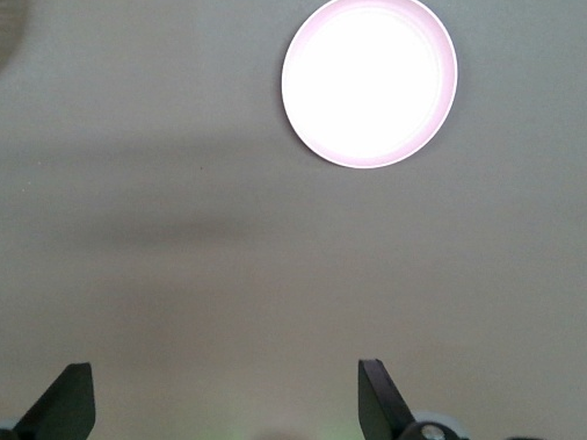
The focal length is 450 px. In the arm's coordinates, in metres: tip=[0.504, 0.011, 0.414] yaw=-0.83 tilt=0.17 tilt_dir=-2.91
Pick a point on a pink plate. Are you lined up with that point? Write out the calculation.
Pink plate: pixel (370, 64)
Spot straight below the gripper: (271, 165)
Offset right in the picture ~ 0.114 m
Offset up in the picture ~ 0.119 m
Picture right, in the arm's axes = (cos(yaw), sin(yaw)) = (cos(-0.83), sin(-0.83)) = (0.675, -0.738)
Picture up, in the arm's axes = (-sin(yaw), cos(yaw)) = (0.738, 0.675)
Move = offset right * picture right + offset up * picture up = 0.114 * (0.675, -0.738) + 0.119 * (0.738, 0.675) = (0.165, -0.004) m
Goal = tip + move = (0.504, 0.011) + (0.165, -0.004) = (0.669, 0.007) m
Length of the move = sqrt(0.165**2 + (-0.004)**2) = 0.165 m
Lined up (within 0.02 m)? 0.165 >= 0.02, so no
